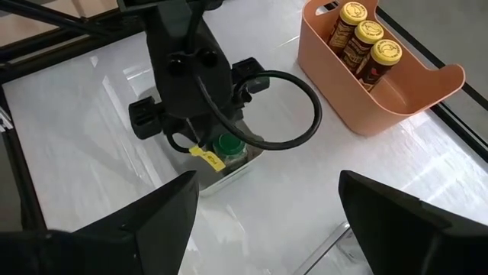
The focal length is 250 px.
Tell me the coordinates of the small yellow-lidded spice jar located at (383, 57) in the camera's frame of reference, where the axes are x right, y down, z forward, in cm.

(24.2, -14.2, 42.9)

Using the camera axes x right, y down, z forward, what are the x, y, z coordinates of the green lid in cm?

(-2.1, 0.9, 34.5)

